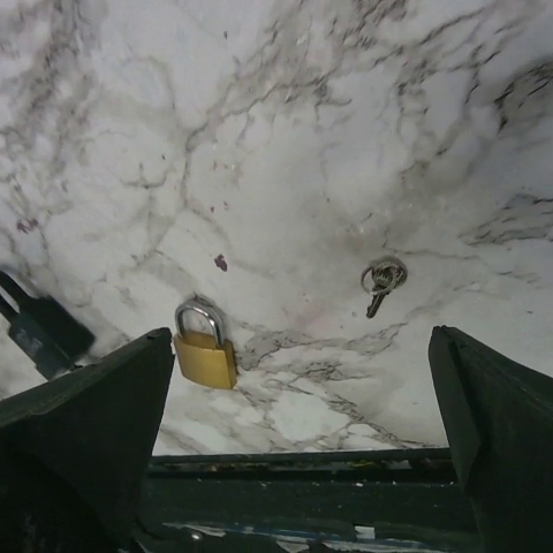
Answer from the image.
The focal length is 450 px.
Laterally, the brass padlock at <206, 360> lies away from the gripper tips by 61 millimeters left.
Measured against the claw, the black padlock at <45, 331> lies left.
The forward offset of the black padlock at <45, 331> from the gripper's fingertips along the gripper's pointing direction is 87 millimeters.
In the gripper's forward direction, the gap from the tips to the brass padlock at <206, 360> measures 53 millimeters.
